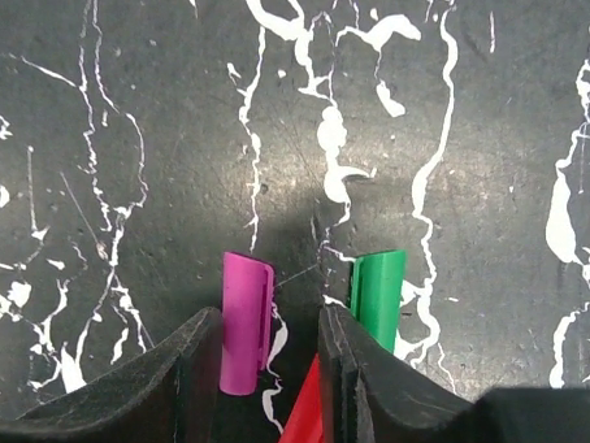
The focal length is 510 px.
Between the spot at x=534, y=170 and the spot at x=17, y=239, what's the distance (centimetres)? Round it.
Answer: Around 16 centimetres.
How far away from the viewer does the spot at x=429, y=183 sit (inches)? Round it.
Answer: Around 6 inches.
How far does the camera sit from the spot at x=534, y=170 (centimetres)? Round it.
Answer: Around 15 centimetres.
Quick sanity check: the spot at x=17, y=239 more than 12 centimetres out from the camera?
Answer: Yes.
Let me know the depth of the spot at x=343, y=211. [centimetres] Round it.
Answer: Around 16 centimetres.
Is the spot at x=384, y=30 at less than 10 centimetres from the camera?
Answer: No.
